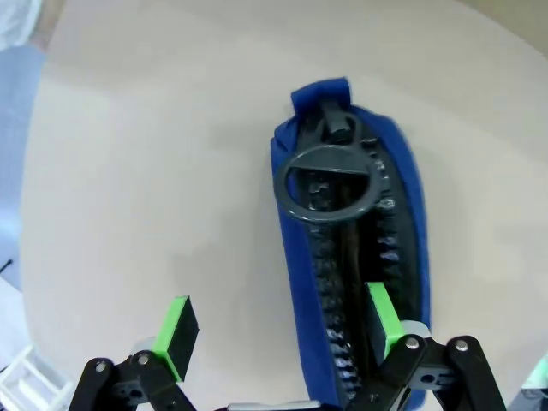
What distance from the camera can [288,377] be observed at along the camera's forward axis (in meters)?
0.25

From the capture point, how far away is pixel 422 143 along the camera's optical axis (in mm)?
205

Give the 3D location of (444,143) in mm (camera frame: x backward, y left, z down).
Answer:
(-204, -127, -50)

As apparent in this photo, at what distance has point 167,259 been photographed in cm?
23.7

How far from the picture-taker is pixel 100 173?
227 mm

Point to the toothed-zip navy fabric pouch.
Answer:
(293, 258)

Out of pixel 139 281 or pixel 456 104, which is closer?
pixel 456 104

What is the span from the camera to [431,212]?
214 mm

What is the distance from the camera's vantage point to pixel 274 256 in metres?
0.23

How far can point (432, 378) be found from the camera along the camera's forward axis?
8.6 cm

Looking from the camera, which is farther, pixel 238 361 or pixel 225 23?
pixel 238 361

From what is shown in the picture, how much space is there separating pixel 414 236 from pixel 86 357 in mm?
340

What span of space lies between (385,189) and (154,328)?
23.2 centimetres

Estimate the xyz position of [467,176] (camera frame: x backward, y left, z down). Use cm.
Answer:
(-20.7, -14.8, -2.6)

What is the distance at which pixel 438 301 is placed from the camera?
228 millimetres

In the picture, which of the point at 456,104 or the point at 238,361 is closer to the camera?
the point at 456,104

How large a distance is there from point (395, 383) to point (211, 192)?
0.18m

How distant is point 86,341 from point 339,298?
28.4cm
